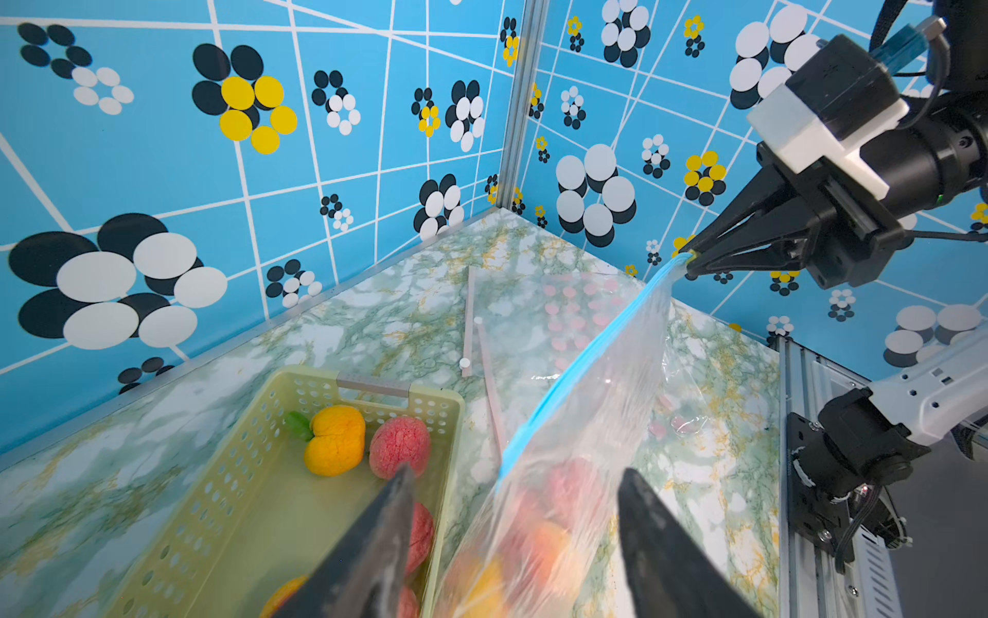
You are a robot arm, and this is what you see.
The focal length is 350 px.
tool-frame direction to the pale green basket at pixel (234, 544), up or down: down
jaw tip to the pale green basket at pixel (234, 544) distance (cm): 39.5
